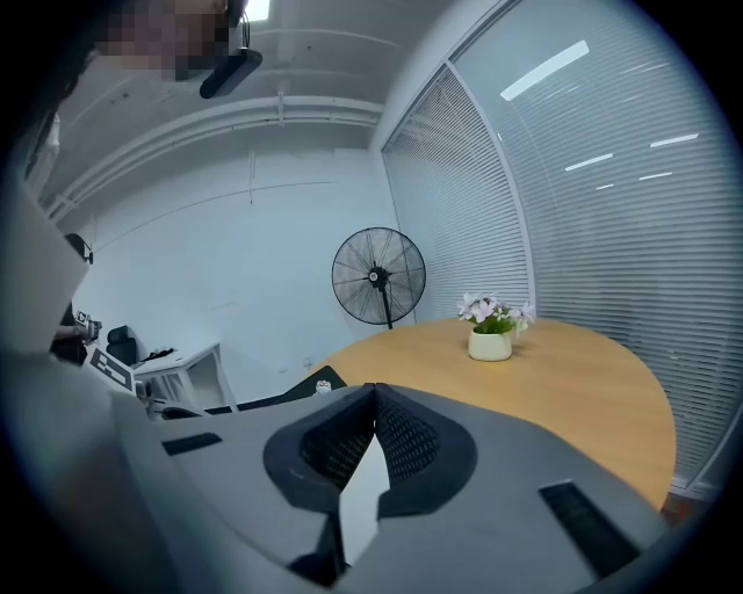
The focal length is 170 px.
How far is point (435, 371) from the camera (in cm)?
43.7
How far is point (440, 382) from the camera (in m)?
0.388
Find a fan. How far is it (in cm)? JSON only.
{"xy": [377, 267], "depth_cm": 138.9}
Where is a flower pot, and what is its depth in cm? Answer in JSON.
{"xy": [485, 347], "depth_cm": 42.1}
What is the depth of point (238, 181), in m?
1.291
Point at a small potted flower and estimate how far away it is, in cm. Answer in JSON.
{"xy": [493, 318], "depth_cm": 39.5}
